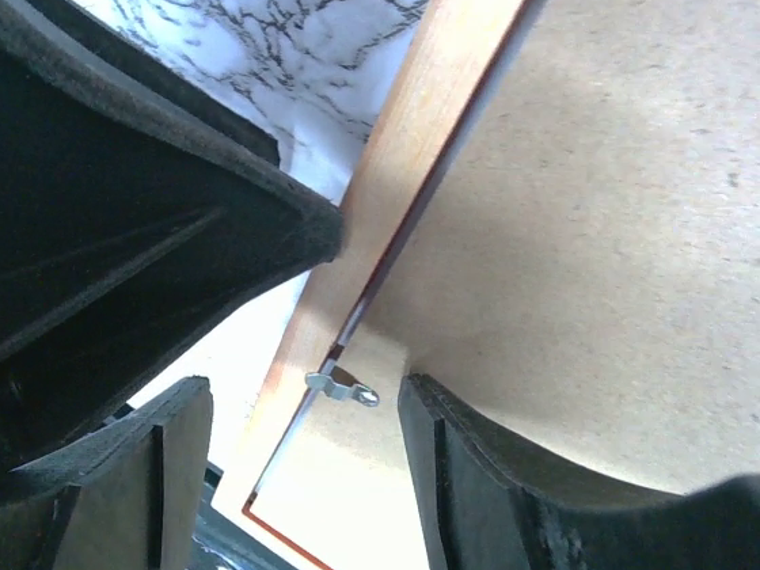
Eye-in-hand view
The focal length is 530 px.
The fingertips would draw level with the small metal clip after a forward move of 0.8 cm.
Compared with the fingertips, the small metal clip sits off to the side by 0.9 cm right.
